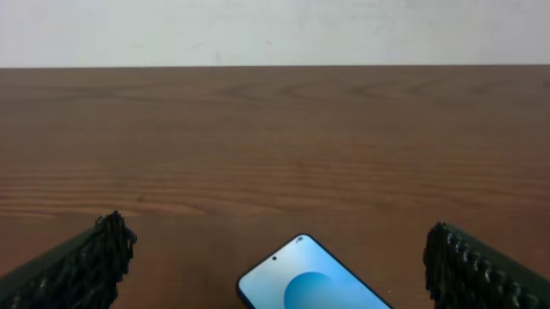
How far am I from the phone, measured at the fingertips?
17.9 cm
